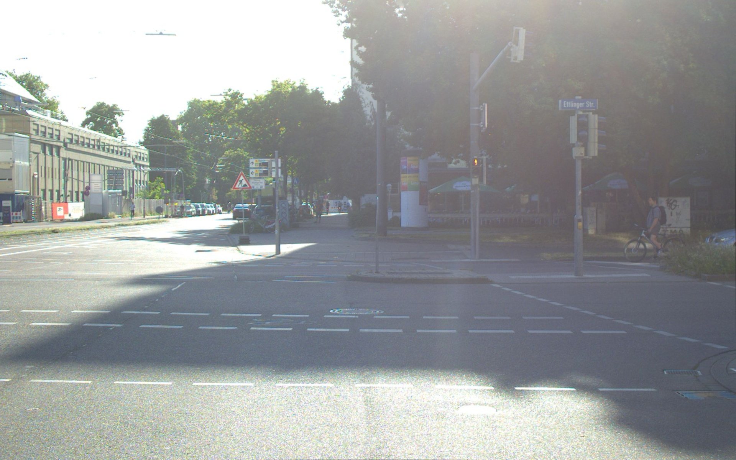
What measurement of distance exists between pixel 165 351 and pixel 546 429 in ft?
18.3

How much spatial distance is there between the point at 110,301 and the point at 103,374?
8009 mm

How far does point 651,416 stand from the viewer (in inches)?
402

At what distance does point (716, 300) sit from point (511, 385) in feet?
32.7

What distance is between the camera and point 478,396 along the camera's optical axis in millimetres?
11013

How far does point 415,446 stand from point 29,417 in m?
2.90

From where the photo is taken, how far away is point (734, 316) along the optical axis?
1844cm

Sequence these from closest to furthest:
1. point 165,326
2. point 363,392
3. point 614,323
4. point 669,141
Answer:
1. point 363,392
2. point 165,326
3. point 614,323
4. point 669,141

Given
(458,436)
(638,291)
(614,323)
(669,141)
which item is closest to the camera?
(458,436)

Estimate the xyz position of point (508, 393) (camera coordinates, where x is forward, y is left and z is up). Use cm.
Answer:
(1125, -122, -143)

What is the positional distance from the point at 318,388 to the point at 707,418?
3290 millimetres

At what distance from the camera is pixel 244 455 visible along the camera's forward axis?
8.28m

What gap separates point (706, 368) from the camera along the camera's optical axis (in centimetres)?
1304

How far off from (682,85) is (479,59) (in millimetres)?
6788

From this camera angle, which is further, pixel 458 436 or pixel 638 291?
pixel 638 291

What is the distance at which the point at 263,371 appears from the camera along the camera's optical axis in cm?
1244

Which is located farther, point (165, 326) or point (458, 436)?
point (165, 326)

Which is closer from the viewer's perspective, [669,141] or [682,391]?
[682,391]

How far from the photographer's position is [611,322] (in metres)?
17.7

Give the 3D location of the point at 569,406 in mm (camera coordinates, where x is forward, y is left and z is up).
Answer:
(10528, -1632, -1447)

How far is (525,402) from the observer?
35.7 ft

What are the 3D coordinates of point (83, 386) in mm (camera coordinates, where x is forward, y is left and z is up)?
(11286, 2422, -1372)

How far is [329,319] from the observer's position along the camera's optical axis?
1804 cm
